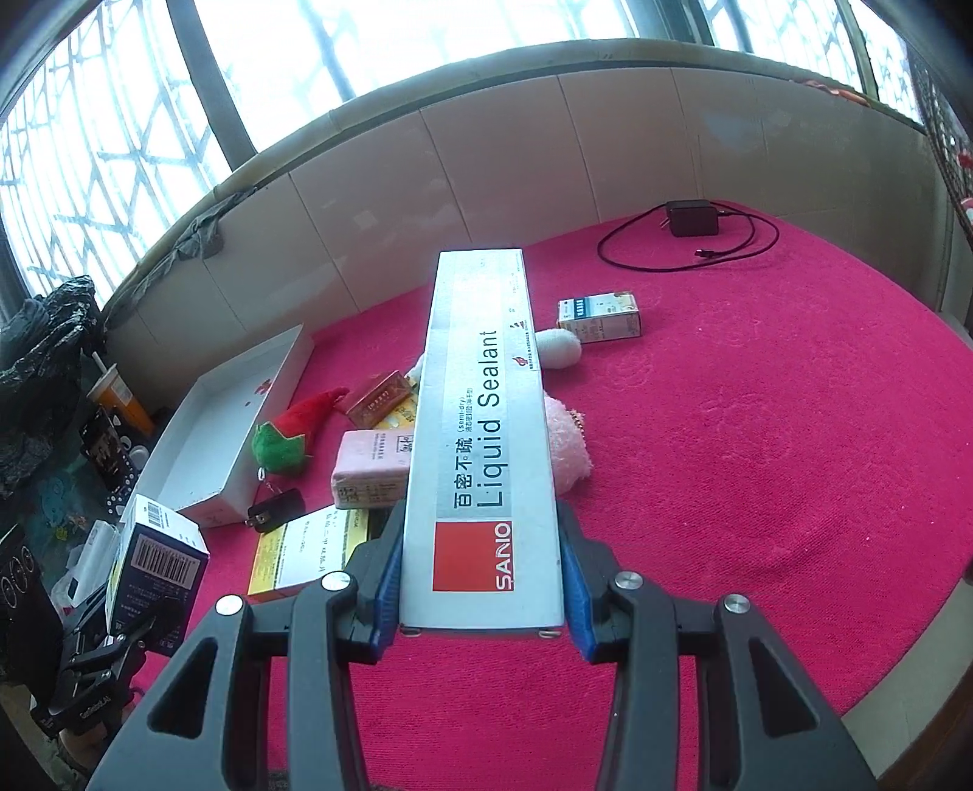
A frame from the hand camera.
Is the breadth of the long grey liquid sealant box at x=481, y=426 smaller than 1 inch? no
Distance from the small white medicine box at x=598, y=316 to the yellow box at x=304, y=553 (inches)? approximately 10.9 inches
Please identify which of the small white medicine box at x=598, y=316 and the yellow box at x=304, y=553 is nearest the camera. the yellow box
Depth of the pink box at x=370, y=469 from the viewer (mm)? approximately 194 millimeters
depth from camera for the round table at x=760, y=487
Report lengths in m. approximately 0.166 meters
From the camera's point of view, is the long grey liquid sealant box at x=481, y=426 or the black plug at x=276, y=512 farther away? the black plug
